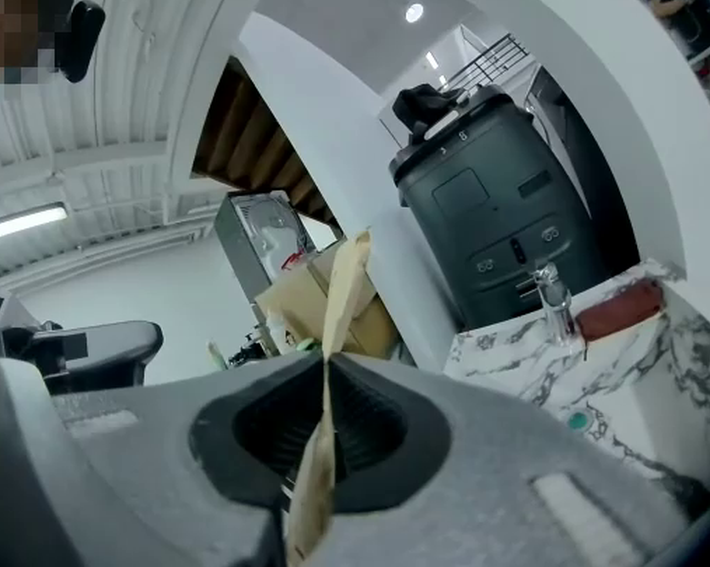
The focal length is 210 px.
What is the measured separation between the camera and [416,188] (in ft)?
2.376

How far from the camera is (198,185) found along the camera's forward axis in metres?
1.775

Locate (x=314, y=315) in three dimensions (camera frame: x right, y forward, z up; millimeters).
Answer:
(-157, 831, -129)

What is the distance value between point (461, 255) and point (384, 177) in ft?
2.297

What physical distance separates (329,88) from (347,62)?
3929 millimetres

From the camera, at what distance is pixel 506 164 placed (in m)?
0.534

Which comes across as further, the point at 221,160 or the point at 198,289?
the point at 198,289

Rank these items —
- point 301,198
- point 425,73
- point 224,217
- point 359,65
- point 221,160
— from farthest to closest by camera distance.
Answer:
point 425,73 > point 359,65 > point 301,198 > point 221,160 > point 224,217

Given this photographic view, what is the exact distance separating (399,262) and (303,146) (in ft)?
2.166

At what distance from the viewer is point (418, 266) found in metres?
1.016

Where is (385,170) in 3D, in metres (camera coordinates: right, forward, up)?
(0.210, 1.215, 0.702)

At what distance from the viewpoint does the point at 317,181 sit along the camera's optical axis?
81.8 cm

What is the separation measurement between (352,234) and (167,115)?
6.306 feet

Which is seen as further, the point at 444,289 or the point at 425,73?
the point at 425,73

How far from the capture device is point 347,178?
850mm

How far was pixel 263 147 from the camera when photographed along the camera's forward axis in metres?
1.752

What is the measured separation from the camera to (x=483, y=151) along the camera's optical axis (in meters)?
0.550

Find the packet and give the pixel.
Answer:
(343, 294)
